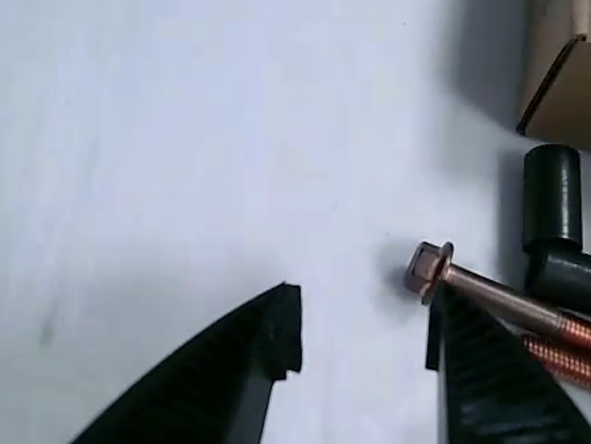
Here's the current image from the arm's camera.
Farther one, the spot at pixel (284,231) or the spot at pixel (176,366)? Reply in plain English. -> That's the spot at pixel (284,231).
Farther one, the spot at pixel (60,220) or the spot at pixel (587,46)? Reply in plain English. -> That's the spot at pixel (60,220).
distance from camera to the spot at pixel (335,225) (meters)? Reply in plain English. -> About 0.198 m.
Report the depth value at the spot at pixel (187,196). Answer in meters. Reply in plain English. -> It's about 0.204 m away.
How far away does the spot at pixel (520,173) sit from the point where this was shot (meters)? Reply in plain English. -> About 0.205 m.
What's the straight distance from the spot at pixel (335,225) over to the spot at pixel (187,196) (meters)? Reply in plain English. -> About 0.051 m, straight-line.
